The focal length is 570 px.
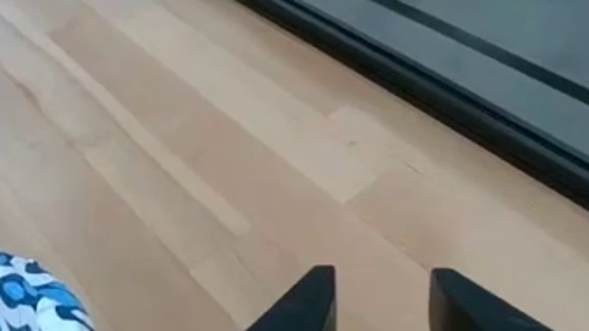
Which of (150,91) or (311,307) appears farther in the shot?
(150,91)

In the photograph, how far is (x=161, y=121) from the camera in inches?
16.28

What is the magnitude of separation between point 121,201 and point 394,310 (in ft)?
0.596

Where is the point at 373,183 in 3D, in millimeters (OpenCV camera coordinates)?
(50, 12, 356)

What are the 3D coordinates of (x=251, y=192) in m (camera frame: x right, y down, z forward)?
(-0.026, 0.017, 0.357)

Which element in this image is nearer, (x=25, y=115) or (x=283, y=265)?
(x=283, y=265)

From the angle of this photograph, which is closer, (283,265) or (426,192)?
(283,265)

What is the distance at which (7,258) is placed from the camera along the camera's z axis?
0.200m

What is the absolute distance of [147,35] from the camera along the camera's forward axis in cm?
50.0

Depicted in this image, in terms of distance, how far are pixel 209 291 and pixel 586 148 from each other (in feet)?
5.816

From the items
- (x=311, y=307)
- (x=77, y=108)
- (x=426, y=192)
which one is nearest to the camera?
(x=311, y=307)

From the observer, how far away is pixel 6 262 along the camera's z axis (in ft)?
0.646

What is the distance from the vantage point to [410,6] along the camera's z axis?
8.170 feet

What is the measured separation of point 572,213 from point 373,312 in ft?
0.459

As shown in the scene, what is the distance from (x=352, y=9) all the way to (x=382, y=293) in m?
2.334

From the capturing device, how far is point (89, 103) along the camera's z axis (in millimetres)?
434

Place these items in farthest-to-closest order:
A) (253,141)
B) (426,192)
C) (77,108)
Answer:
(77,108), (253,141), (426,192)

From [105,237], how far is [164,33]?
226mm

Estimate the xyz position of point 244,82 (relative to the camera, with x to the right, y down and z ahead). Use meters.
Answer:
(-0.037, -0.062, 0.442)

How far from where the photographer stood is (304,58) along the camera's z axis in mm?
461

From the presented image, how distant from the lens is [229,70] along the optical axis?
0.455 metres

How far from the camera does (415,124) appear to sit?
15.53 inches

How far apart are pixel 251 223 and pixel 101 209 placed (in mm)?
94
